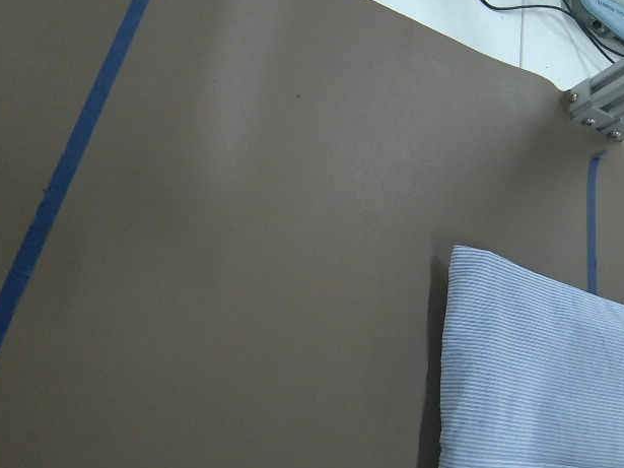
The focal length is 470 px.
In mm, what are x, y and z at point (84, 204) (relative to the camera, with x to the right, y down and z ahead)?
(-128, -17, 266)

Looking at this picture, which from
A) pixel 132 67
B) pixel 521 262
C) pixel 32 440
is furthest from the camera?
pixel 521 262

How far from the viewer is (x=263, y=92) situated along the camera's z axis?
0.33 metres

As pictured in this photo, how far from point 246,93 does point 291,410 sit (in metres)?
0.21

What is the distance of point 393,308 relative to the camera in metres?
0.32

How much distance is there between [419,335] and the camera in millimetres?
321

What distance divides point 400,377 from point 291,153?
6.48 inches

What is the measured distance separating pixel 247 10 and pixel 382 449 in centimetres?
31.1

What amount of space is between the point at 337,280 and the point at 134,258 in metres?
0.12

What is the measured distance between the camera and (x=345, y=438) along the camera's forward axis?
281 millimetres

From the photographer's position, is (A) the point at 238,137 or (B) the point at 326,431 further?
(A) the point at 238,137

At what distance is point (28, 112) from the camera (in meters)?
0.27

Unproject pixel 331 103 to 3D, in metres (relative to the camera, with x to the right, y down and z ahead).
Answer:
(0.014, -0.096, 0.345)

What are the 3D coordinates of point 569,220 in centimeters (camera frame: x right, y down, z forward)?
(21.8, -1.1, 39.9)

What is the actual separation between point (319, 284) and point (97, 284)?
0.13 m

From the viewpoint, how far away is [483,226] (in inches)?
14.41

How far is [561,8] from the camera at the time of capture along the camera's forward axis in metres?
0.66

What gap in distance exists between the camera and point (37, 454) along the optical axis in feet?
0.74

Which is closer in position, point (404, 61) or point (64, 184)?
point (64, 184)

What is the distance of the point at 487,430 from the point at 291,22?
1.047 feet

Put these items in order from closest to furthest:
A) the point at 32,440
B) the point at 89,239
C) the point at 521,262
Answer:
the point at 32,440
the point at 89,239
the point at 521,262

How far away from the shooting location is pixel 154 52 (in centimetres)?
30.7

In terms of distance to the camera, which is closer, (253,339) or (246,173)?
(253,339)
